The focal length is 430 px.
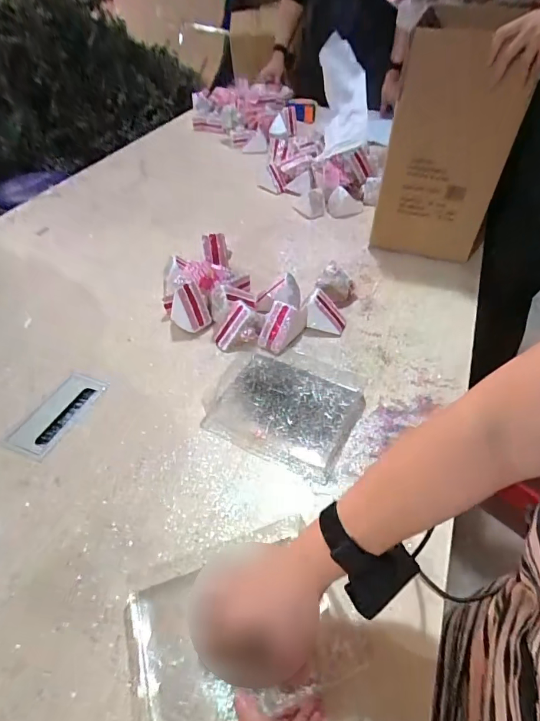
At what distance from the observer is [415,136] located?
33.37 inches

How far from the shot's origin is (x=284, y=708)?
397mm

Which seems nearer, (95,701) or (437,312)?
(95,701)

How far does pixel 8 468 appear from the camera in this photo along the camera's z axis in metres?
0.599

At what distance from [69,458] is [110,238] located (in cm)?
65.4

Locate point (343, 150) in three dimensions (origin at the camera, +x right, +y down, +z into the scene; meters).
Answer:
(0.204, -0.579, 1.175)

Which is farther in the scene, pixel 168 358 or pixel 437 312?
pixel 437 312

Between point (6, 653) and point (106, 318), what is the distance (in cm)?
54.3

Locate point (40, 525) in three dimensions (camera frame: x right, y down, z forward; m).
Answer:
(-0.289, 0.208, 0.539)

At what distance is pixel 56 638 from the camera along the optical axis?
45.3 centimetres

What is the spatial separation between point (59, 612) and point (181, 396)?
32.1 cm

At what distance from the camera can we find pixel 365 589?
1.277ft

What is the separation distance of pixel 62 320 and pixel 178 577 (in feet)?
1.809

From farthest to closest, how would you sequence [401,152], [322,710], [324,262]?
[324,262] > [401,152] > [322,710]

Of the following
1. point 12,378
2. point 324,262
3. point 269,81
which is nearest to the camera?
point 12,378

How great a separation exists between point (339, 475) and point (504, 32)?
73.2cm

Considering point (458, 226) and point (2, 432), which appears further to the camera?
point (458, 226)

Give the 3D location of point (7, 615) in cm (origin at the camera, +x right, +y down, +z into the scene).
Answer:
(-28.6, 27.8, 46.5)

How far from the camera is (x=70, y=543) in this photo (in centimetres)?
52.1

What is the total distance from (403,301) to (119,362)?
1.863 feet

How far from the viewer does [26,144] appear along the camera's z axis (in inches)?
93.85

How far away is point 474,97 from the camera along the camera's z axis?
0.783m

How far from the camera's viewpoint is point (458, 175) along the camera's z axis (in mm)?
871
